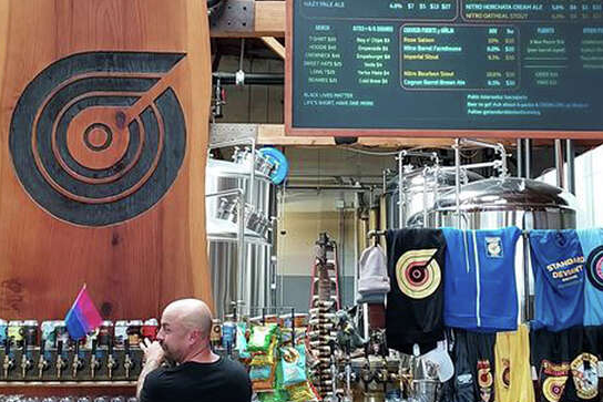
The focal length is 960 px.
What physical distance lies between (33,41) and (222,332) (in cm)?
165

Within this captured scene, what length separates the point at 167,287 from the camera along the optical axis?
4457 millimetres

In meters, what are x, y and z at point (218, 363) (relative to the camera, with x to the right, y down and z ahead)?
(-0.33, 0.65, 3.84)

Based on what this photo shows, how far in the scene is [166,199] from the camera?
451 centimetres

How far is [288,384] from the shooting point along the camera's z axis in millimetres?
4737

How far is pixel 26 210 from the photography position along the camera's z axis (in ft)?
14.7

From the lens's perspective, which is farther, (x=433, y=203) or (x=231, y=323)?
(x=433, y=203)

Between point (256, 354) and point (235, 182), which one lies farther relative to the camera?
point (235, 182)

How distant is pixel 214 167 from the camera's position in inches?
392

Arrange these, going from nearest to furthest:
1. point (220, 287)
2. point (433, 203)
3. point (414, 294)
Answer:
point (414, 294), point (433, 203), point (220, 287)

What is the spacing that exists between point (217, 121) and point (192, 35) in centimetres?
878

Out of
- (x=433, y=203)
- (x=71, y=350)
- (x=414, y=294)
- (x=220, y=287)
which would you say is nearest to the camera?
(x=71, y=350)

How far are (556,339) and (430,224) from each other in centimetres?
204

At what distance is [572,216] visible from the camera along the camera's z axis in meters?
7.04

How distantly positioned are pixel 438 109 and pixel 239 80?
7.74 meters

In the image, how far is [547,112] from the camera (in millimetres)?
4612

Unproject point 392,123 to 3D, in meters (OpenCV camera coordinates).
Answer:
(0.43, -0.37, 4.56)

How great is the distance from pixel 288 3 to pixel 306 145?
31.8 ft

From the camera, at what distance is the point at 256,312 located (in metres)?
10.9

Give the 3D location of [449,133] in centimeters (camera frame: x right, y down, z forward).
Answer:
(70, -32, 458)

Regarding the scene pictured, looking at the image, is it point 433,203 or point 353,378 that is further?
point 433,203

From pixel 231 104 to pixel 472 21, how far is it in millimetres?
10293

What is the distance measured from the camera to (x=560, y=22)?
4.70 meters
